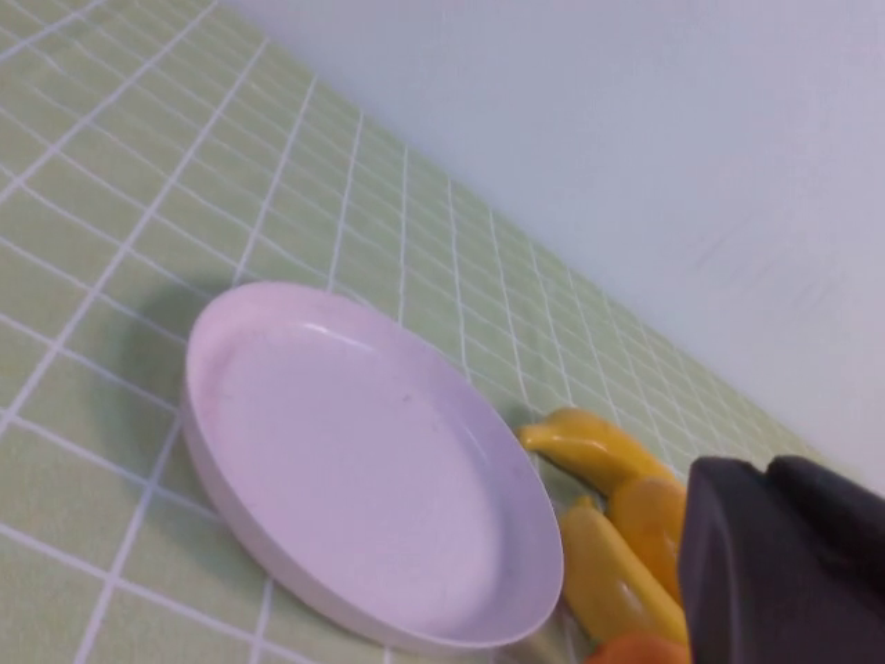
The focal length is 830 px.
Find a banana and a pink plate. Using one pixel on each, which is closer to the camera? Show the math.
Banana: at (588, 446), depth ≈ 47.0 cm
Pink plate: at (361, 464), depth ≈ 34.6 cm
Depths: 34.6 < 47.0
Answer: pink plate
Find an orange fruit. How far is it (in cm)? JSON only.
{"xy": [653, 519], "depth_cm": 41.1}
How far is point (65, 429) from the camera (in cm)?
26.4
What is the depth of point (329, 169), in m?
0.57
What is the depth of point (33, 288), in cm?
30.1
